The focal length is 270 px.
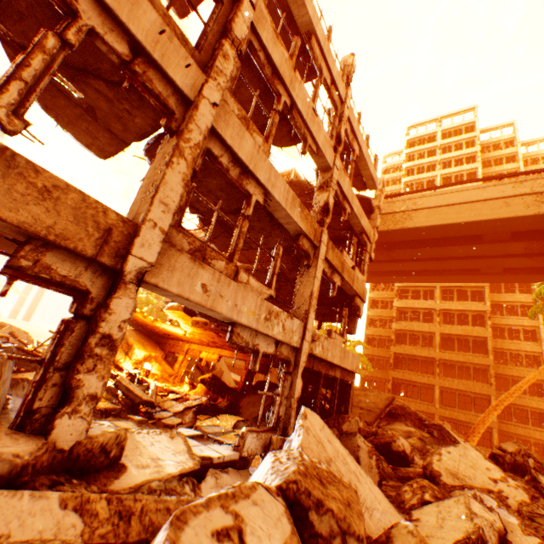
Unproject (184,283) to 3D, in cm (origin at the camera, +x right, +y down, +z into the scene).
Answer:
(-137, 18, 424)

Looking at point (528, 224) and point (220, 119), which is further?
point (528, 224)

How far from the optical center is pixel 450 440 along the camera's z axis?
384 inches

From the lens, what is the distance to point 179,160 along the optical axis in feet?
13.6

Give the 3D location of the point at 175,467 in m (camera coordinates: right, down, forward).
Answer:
(-1.38, 2.80, 3.90)

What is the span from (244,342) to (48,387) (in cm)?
320

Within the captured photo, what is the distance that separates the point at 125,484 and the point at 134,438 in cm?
112

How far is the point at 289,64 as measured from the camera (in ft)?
23.1

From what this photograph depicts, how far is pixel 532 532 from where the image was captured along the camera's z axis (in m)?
4.68

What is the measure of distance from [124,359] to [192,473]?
12.7 metres

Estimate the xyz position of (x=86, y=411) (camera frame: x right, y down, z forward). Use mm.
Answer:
(-2091, 1574, 3062)

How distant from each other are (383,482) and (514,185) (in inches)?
842

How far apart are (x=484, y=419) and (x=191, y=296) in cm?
1491

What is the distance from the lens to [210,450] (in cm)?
511

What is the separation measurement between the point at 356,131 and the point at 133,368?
13.5 metres

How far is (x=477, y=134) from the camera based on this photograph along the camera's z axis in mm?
40219

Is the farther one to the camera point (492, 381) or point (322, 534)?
point (492, 381)

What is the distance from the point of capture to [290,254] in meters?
10.7

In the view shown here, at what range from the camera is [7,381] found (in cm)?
300

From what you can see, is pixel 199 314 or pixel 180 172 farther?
pixel 199 314

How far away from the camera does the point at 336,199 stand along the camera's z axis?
10102 millimetres

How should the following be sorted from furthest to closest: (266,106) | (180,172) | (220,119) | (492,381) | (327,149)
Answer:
1. (492,381)
2. (327,149)
3. (266,106)
4. (220,119)
5. (180,172)

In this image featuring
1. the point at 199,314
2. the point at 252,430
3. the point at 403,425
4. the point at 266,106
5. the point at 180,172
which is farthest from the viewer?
the point at 403,425
